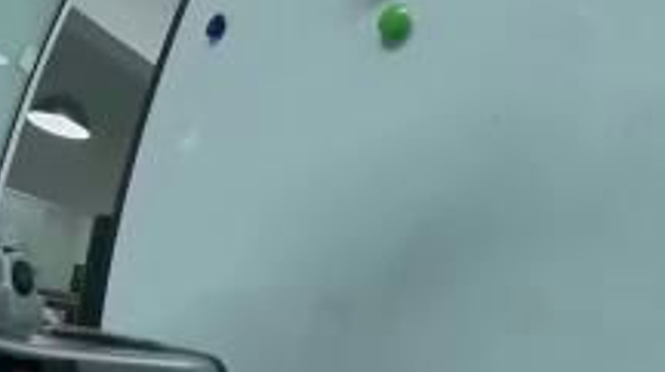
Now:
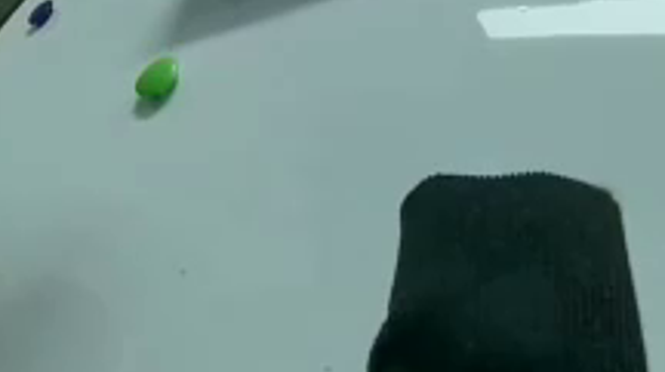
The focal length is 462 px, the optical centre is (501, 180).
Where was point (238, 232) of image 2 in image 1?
[528, 82]
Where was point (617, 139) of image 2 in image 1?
out of view
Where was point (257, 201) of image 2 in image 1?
[532, 61]
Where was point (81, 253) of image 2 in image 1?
[394, 146]
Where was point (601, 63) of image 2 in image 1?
out of view
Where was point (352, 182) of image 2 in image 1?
[596, 29]
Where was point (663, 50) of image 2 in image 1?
out of view
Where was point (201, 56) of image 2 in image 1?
out of view
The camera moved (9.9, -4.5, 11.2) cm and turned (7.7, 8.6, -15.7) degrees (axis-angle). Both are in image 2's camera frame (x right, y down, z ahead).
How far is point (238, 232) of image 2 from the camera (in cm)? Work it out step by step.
Same point in image 1: (528, 82)
Lens distortion: too large to triangulate
Depth ≈ 18.5 cm
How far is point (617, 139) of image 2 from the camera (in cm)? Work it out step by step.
Same point in image 1: out of view, so can't triangulate
Depth ≈ 18.9 cm
